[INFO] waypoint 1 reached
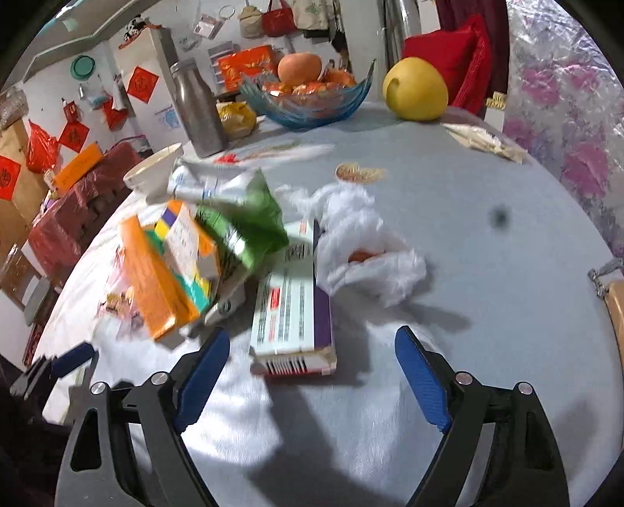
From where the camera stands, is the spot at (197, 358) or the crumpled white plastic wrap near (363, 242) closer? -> spot at (197, 358)
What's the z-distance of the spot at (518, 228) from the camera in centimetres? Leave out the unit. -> 16
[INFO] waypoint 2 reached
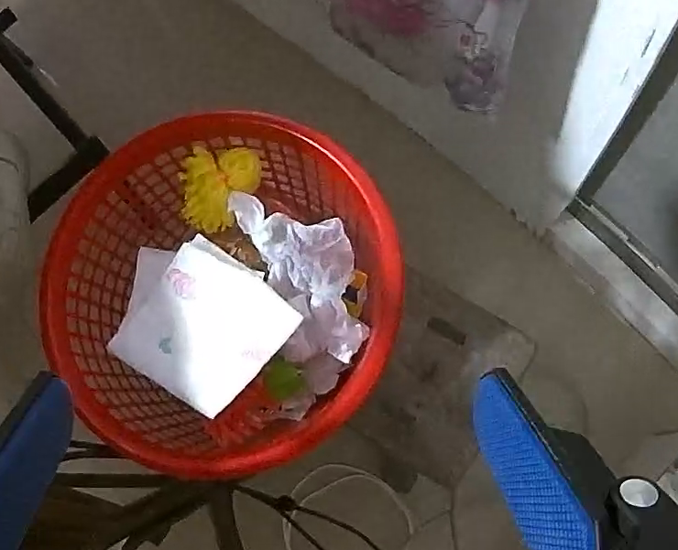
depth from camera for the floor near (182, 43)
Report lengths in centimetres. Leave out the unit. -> 83
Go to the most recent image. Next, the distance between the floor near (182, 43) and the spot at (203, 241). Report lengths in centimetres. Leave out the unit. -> 66
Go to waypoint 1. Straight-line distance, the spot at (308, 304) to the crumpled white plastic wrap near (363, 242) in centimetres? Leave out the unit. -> 4
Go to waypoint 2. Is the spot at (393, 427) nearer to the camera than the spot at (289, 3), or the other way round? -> spot at (393, 427)
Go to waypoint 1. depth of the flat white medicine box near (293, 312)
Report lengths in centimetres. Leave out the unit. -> 12
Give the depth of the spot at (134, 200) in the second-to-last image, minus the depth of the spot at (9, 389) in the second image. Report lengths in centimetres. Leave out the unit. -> -37
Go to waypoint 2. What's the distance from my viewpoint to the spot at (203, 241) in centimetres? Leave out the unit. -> 31
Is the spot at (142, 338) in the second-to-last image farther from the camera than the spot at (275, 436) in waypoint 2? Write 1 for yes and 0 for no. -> 0
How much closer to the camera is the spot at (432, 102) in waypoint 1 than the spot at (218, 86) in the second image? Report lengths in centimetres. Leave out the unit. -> 49
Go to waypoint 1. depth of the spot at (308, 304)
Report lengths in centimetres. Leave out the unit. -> 12
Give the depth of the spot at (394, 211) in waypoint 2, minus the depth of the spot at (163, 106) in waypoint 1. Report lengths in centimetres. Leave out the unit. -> -88
